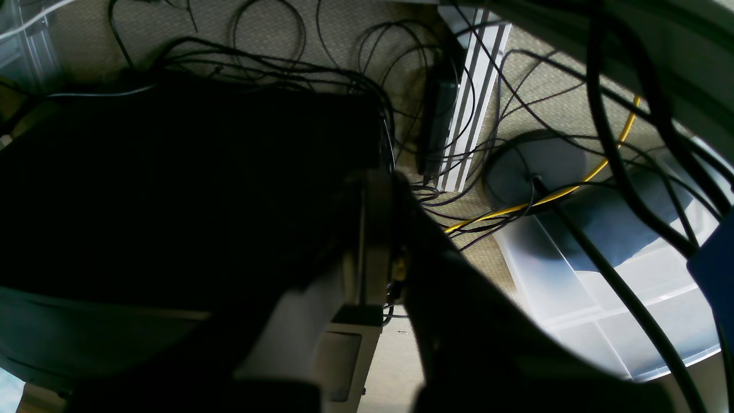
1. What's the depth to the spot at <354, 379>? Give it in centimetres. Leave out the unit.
28.8
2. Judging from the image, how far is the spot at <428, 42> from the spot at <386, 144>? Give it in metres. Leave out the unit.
0.187
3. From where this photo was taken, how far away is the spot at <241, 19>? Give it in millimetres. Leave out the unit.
525
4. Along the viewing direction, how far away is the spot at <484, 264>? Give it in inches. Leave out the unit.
33.3
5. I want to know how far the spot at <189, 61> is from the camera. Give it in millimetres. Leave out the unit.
565
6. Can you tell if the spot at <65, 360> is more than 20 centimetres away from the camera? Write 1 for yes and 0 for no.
1
